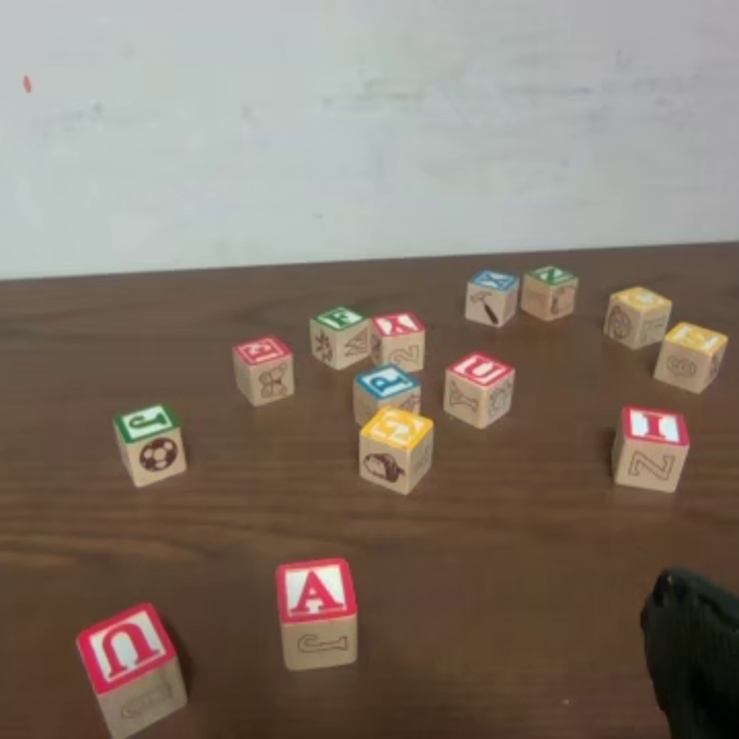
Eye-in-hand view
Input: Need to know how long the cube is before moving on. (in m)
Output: 0.043
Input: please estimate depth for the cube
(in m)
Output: 0.260
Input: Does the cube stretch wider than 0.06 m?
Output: no
